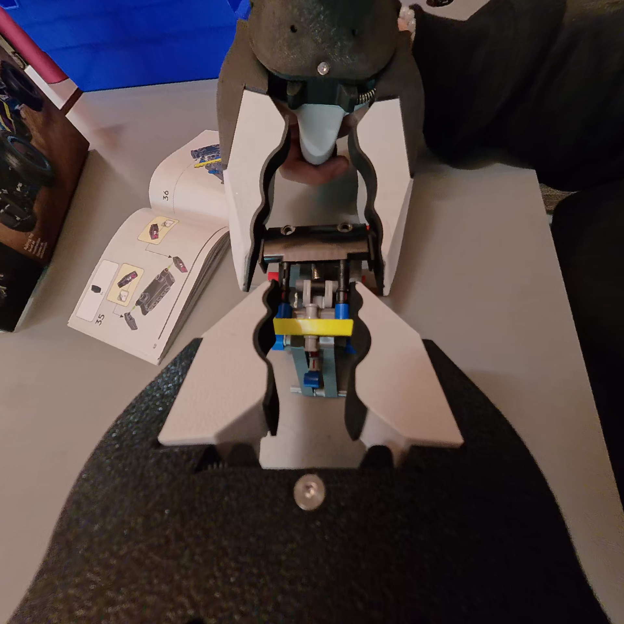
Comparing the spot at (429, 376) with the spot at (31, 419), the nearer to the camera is the spot at (429, 376).
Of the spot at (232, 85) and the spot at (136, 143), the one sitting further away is the spot at (136, 143).
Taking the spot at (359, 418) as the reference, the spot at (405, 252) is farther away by 14.1 centimetres.
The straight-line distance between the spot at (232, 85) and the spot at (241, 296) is 13.4 centimetres.
